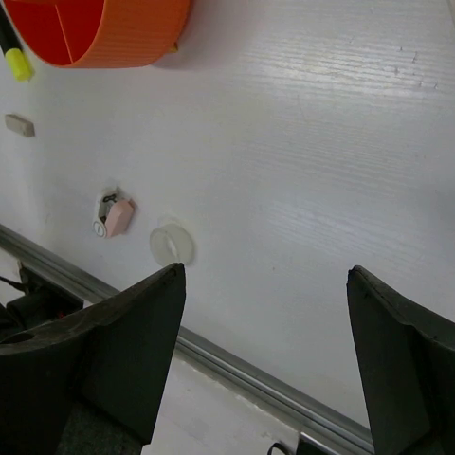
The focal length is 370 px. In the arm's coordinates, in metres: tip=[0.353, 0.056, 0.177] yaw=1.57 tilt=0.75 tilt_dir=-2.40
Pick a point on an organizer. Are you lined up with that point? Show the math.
Organizer: at (110, 33)
Where the gripper would land if lowered straight down: (389, 189)
Error right in the picture: about -0.182 m
Error up in the picture: about 0.108 m
Picture right, in the arm's axes = (cos(yaw), sin(yaw)) = (cos(1.57), sin(1.57)) = (0.001, 1.000)
Picture up, in the arm's axes = (-sin(yaw), cos(yaw)) = (-1.000, 0.001)
Move = error right * picture right + error up * picture up = -0.182 * (0.001, 1.000) + 0.108 * (-1.000, 0.001) = (-0.108, -0.182) m
New position = tip + move = (0.353, 0.056) + (-0.108, -0.182) = (0.245, -0.126) m
Distance to move = sqrt((-0.108)^2 + (-0.182)^2) = 0.212 m
Lined up (within 0.02 m)? 0.212 >= 0.02, so no
